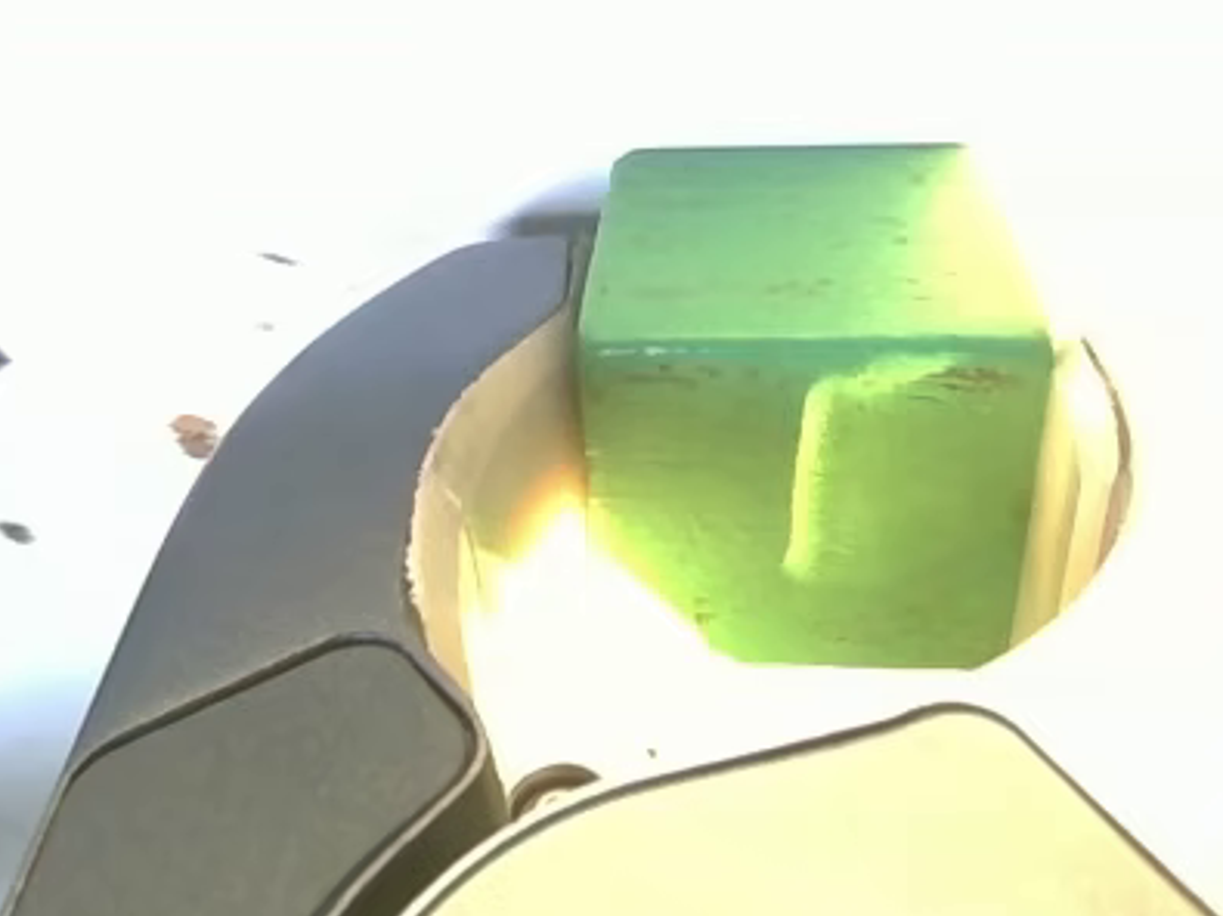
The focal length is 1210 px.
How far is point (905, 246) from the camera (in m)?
0.11
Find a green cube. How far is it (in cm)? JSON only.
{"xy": [812, 357], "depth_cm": 9.7}
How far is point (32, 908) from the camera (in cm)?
6.3
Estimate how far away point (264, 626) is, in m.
0.08
